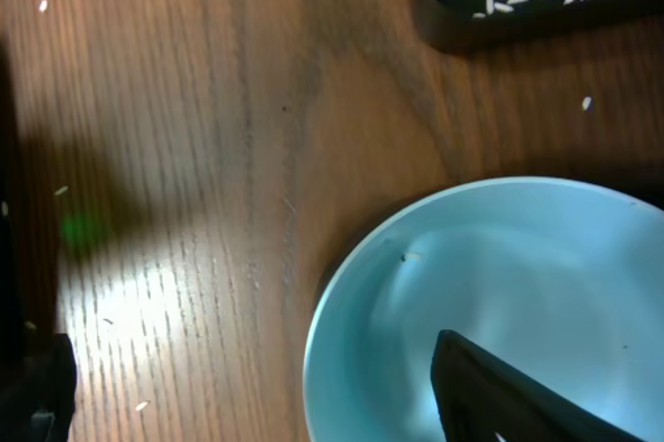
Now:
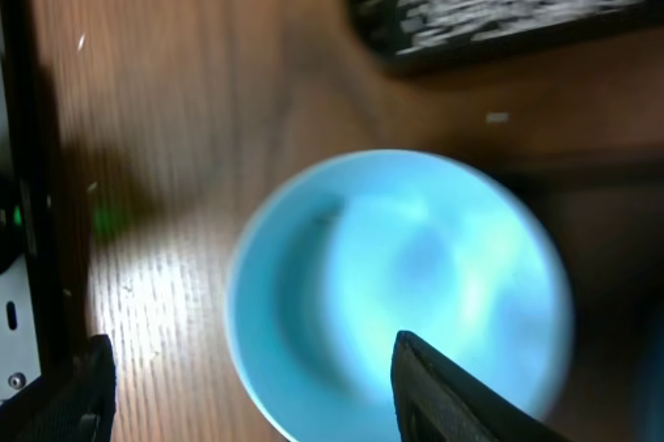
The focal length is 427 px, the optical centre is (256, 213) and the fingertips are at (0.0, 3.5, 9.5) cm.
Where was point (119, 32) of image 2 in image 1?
out of view
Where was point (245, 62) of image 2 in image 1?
[257, 29]
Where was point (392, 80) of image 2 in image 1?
[447, 56]
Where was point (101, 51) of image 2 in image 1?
[70, 16]
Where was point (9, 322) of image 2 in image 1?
out of view
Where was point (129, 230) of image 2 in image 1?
[109, 246]
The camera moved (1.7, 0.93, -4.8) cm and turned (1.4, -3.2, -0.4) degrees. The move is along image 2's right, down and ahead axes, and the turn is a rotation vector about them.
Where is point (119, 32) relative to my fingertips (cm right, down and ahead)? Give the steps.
Same point in image 1: out of view, so can't triangulate
Estimated depth ≈ 24.8 cm
Right of the camera ≈ -8.0 cm
Down from the camera ≈ -10.7 cm
Offset = (right, down, depth) - fingertips = (-8.0, -10.7, 24.8) - (0.0, 3.5, 9.5) = (-8.0, -14.2, 15.3) cm
Between the fingers? no
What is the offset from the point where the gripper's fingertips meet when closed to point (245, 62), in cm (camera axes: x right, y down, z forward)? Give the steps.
Same point in image 1: (257, 29)
Lens distortion: small
With the camera's turn undone = (257, 29) rotated by (-1.4, 3.2, 0.4) degrees = (282, 41)
Disparity in x = 282 - 245 = 37 px
Pixels from centre = 282 - 256 = 26 px
Depth = (focal length × move right - pixels from centre × move ahead) / disparity = (427 × 1.7 - 26 × (-4.8)) / 37 = (725.9 - (-124.8)) / 37 = 850.7 / 37 = 23.0 cm
Right of the camera = (x - centre x) × depth / focal length = (245 - 256) × 23.0 / 427 = -0.6 cm
Down from the camera = (y - centre y) × depth / focal length = (62 - 213) × 23.0 / 427 = -8.1 cm
Offset = (right, down, depth) - fingertips = (-0.6, -8.1, 23.0) - (0.0, 3.5, 9.5) = (-0.6, -11.6, 13.5) cm
Between the fingers? no
